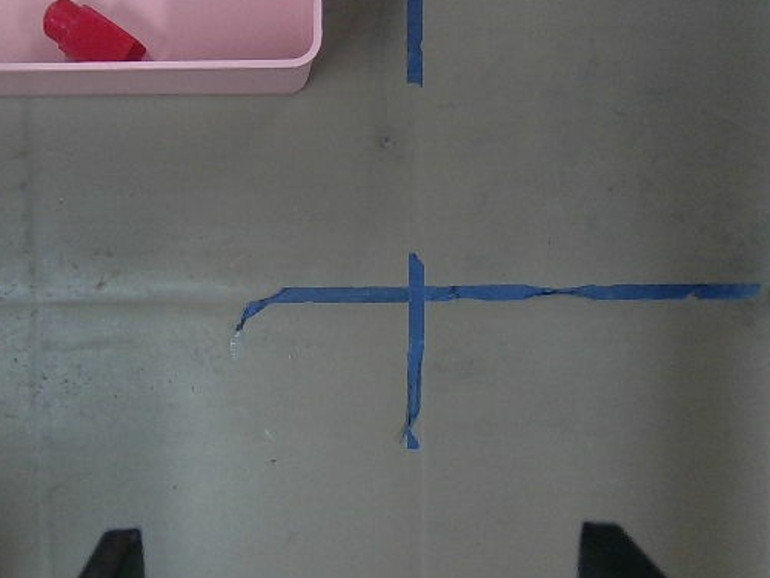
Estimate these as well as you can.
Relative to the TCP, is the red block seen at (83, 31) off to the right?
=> no
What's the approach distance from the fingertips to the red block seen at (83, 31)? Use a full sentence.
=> In the gripper's forward direction, the gap from the tips to the red block seen at (83, 31) measures 0.293 m.
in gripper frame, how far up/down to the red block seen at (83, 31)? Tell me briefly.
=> Go 0.179 m up.
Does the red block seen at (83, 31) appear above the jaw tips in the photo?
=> Yes.
